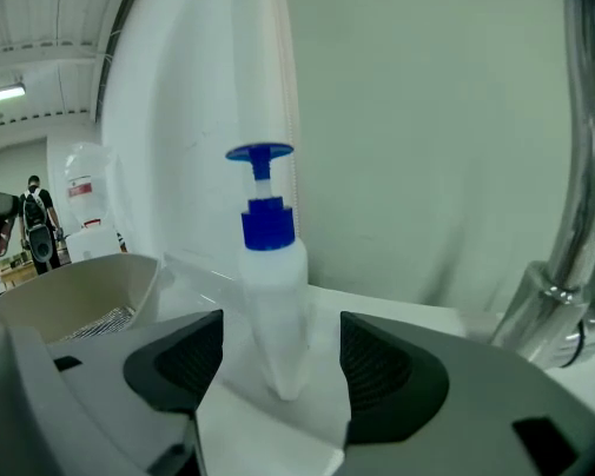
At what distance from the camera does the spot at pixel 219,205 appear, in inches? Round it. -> I'd estimate 9in.
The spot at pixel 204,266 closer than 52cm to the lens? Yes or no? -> yes
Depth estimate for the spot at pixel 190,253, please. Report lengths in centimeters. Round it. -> The camera is 33cm from the spot at pixel 190,253.
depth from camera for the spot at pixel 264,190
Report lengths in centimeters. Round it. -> Its depth is about 10cm.
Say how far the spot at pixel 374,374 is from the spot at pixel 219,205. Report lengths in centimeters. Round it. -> roughly 25cm
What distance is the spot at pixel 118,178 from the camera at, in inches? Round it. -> Roughly 28in from the viewpoint.
